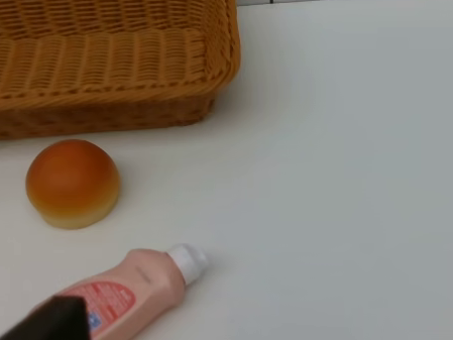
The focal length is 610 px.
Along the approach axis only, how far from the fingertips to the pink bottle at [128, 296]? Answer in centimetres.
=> 23.2 cm
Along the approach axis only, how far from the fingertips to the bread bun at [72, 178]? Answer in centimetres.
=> 31.6 cm
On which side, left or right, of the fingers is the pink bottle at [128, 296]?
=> Left
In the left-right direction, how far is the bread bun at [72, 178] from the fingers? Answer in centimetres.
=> Left 15.5 cm
